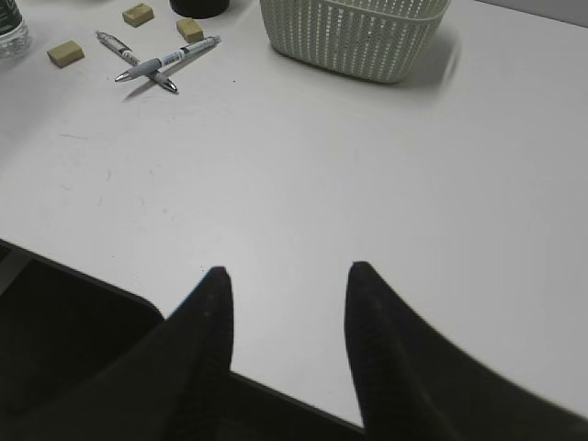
Q: How far away does the crossed pens at (x=156, y=65) sit from the point where this was shot?
A: approximately 49.7 centimeters
Q: Along the viewing direction, how far away is the basket at (x=354, y=33)?
A: approximately 47.3 centimeters
Q: Which has the lower depth value, pixel (x=320, y=236) or pixel (x=24, y=395)?
A: pixel (x=320, y=236)
Q: Estimate depth: pixel (x=548, y=29).
A: approximately 60.1 centimeters
Q: how far away is pixel (x=77, y=62) from the camera in this shot
A: approximately 52.3 centimeters
Q: Where along the depth axis is pixel (x=162, y=164), counting from the camera?
A: approximately 43.9 centimeters
